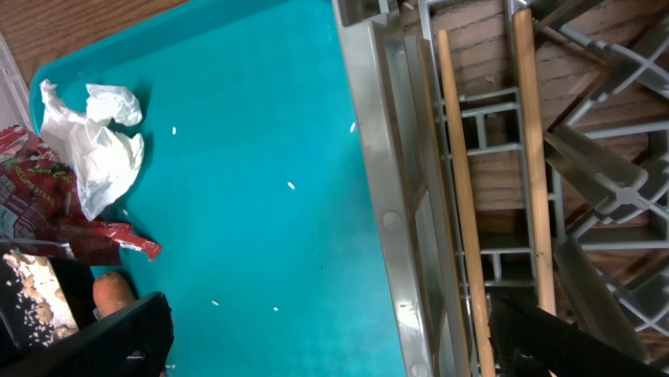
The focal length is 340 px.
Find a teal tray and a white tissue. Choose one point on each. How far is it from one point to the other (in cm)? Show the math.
Teal tray: at (228, 66), depth ≈ 21.5 cm
White tissue: at (102, 155), depth ≈ 24.2 cm
Gap across the image ≈ 11.2 cm
Depth gap = 24.2 − 21.5 = 2.7 cm
Total distance = √(gap across the image² + depth gap²) = √(11.2² + 2.7²) = 11.5 cm
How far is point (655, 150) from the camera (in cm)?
14.4
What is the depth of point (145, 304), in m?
0.083
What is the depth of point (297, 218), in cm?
22.7
